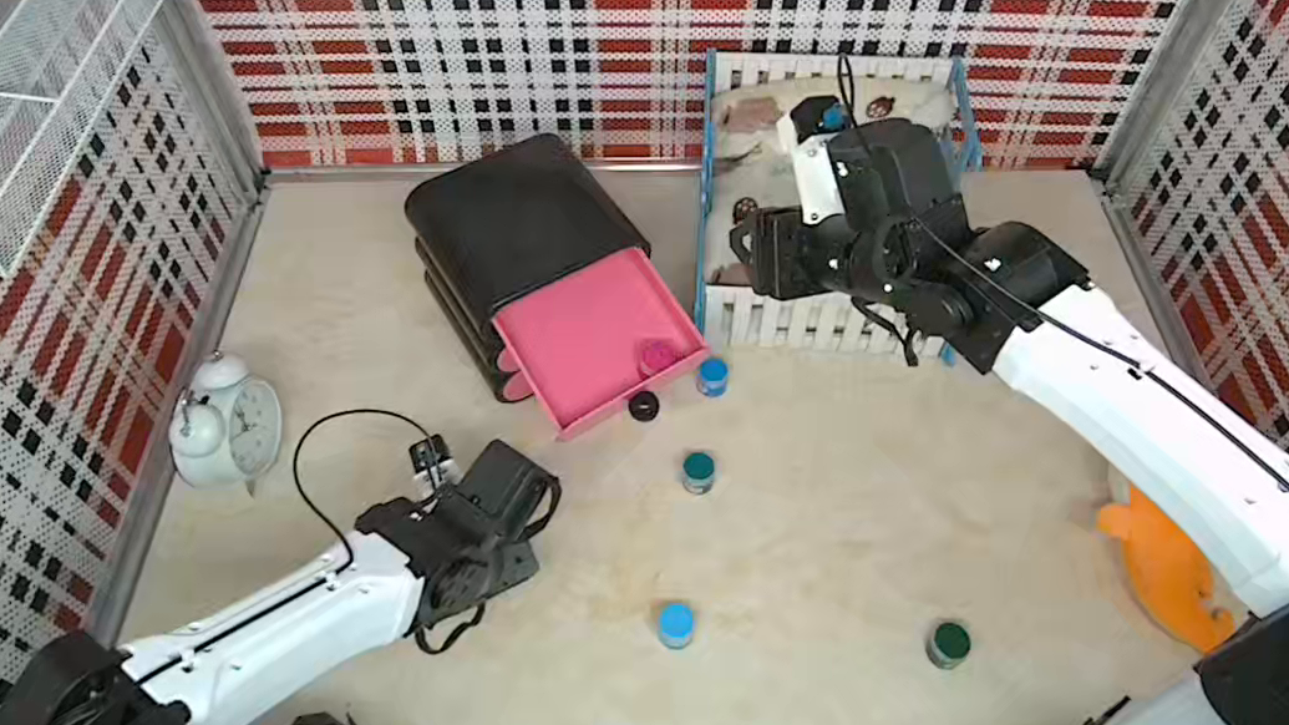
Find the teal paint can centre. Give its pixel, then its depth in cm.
(698, 470), 94.1 cm
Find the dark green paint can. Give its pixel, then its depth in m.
(947, 647), 0.814 m
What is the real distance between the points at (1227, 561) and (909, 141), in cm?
27.7
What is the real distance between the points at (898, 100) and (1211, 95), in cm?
38.2
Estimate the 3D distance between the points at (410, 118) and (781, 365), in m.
0.608
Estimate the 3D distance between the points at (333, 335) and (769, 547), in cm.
55.2
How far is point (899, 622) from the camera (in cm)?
85.9
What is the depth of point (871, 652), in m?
0.842
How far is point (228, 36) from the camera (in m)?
1.144
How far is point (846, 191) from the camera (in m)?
0.592
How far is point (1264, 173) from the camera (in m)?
0.981
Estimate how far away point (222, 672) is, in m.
0.470
